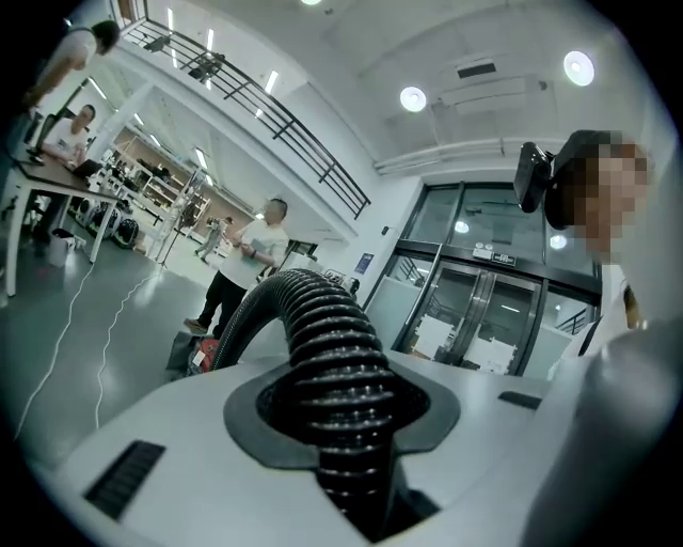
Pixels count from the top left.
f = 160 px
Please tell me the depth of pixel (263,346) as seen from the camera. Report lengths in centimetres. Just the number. 198.8
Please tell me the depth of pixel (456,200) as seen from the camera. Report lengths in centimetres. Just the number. 271.3
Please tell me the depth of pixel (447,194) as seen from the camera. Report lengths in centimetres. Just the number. 308.3
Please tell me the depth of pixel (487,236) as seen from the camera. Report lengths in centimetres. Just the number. 215.8
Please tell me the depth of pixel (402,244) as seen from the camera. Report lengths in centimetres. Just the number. 311.8
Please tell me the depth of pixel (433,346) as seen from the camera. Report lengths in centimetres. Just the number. 196.5
